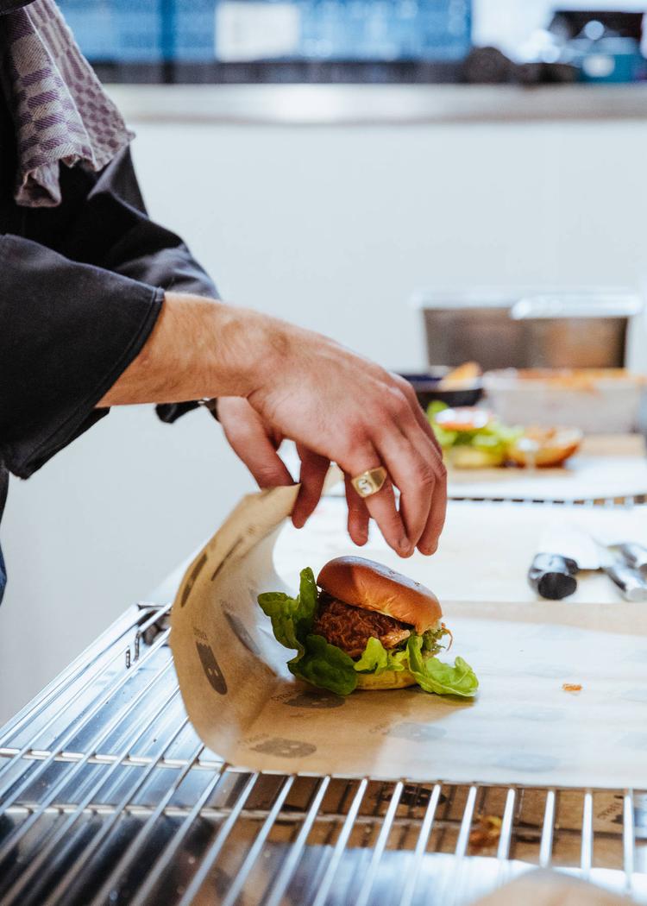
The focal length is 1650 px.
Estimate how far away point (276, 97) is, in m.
2.95
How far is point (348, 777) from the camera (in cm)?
106.6
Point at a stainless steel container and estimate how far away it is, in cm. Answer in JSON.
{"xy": [527, 327], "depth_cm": 229.1}
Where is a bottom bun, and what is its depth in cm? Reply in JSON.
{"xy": [545, 447], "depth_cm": 187.9}
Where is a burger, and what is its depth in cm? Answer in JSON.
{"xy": [365, 631], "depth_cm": 122.9}
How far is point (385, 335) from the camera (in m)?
3.02
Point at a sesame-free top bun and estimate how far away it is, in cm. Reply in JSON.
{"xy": [380, 591], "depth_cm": 123.5}
